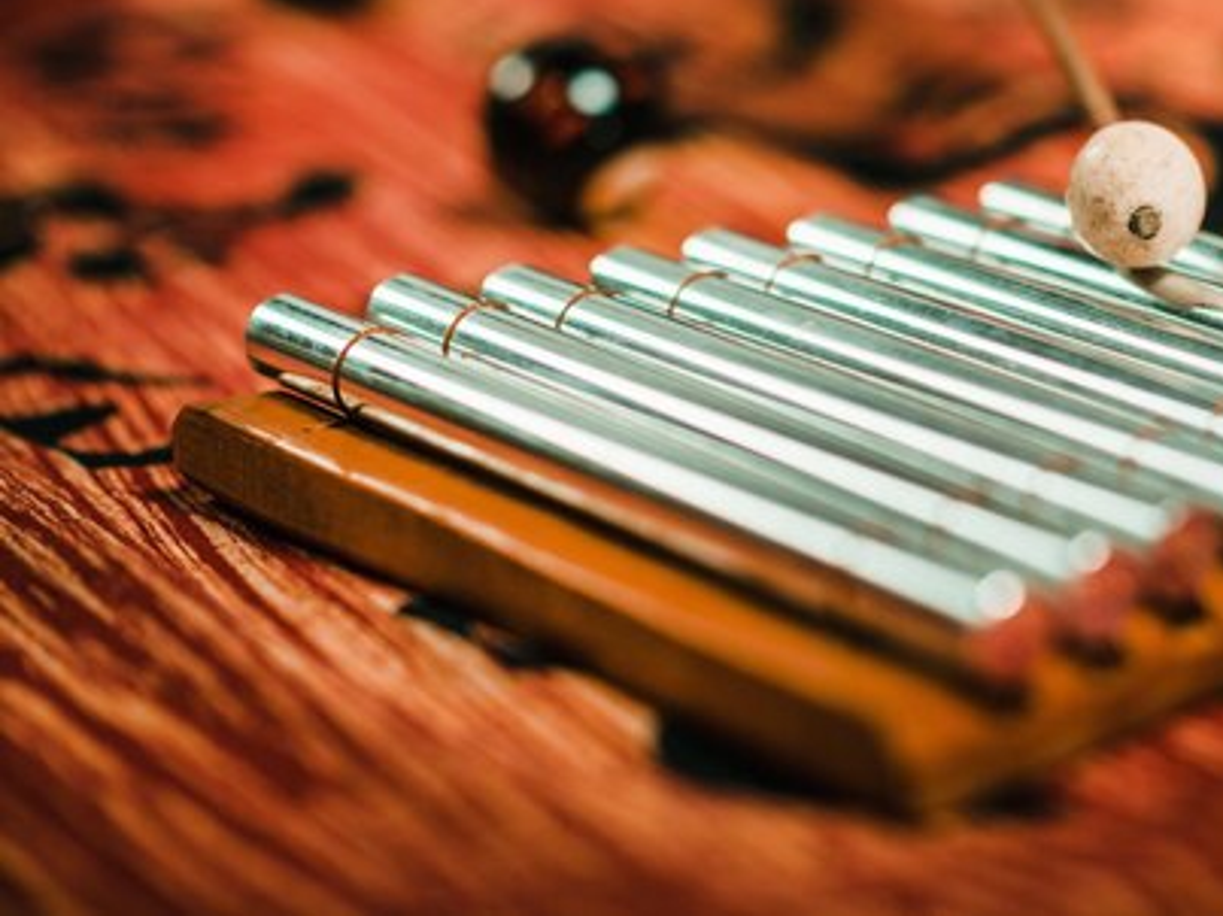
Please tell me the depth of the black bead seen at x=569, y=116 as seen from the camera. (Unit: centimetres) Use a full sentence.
The distance between the lens and the black bead seen at x=569, y=116 is 60.8cm.
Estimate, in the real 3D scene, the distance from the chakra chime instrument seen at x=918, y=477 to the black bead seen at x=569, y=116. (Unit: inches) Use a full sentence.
The distance from the chakra chime instrument seen at x=918, y=477 to the black bead seen at x=569, y=116 is 7.2in.
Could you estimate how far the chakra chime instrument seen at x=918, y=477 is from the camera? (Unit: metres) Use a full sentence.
The camera is separated from the chakra chime instrument seen at x=918, y=477 by 0.450m.
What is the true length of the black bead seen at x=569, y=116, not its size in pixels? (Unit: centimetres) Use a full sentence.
The object referred to as the black bead seen at x=569, y=116 is roughly 4.2cm long.
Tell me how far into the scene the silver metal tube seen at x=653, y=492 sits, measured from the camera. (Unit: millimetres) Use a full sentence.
From the viewpoint of this photo, the silver metal tube seen at x=653, y=492 is 448mm away.
